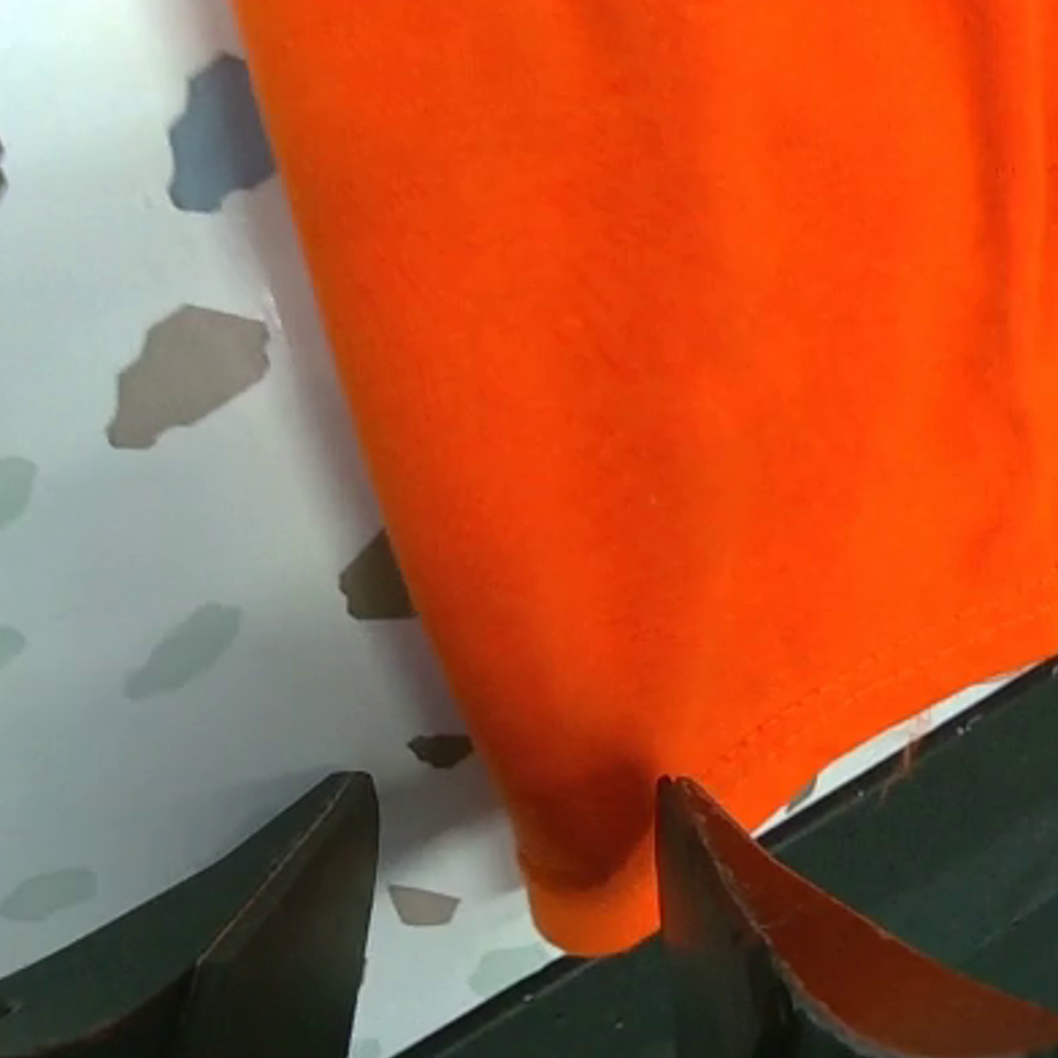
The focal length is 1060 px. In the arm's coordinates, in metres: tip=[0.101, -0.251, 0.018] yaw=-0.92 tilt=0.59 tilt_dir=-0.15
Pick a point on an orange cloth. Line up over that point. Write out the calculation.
Orange cloth: at (807, 320)
Going straight down, the gripper lands at: (509, 792)
Gap right in the picture: about 0.047 m
Gap up in the picture: about 0.061 m
Picture right, in the arm's axes = (cos(yaw), sin(yaw)) = (cos(-0.92), sin(-0.92)) = (0.606, -0.796)
Picture up, in the arm's axes = (-sin(yaw), cos(yaw)) = (0.796, 0.606)
Move = gap right * picture right + gap up * picture up = 0.047 * (0.606, -0.796) + 0.061 * (0.796, 0.606) = (0.077, 0.000) m
Target = tip + move = (0.101, -0.251) + (0.077, 0.000) = (0.178, -0.251) m
Length of the move = sqrt(0.077^2 + 0.000^2) = 0.077 m
Lined up before moving (within 0.02 m)? 0.077 >= 0.02, so no
